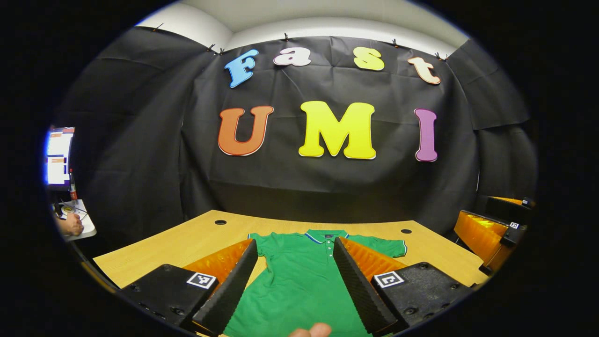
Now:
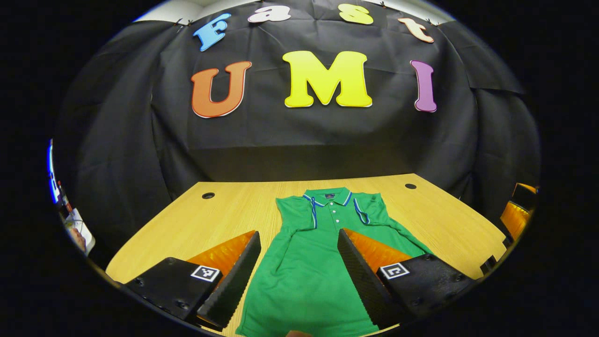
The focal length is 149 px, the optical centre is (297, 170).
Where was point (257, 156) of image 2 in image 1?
[269, 195]
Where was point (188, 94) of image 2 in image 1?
[216, 129]
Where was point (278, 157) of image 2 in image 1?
[287, 199]
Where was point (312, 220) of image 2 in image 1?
[309, 252]
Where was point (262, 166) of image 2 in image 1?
[272, 205]
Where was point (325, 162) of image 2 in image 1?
[328, 207]
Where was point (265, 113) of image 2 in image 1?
[281, 159]
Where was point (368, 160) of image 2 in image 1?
[369, 207]
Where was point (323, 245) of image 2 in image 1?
[313, 275]
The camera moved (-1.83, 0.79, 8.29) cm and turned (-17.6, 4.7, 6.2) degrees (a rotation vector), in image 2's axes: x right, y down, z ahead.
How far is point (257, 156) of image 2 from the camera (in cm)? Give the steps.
Match in image 1: (269, 195)
Lens distortion: small
Corrected for the turn = (269, 195) rotated by (17.6, -4.7, -6.2) degrees = (257, 153)
Parallax in y = 153 − 156 = -3 px, too small to triangulate
Depth by eye ≈ 60.1 cm
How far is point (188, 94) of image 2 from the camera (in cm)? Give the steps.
Match in image 1: (216, 129)
Lens distortion: too large to triangulate
Depth by eye ≈ 48.4 cm
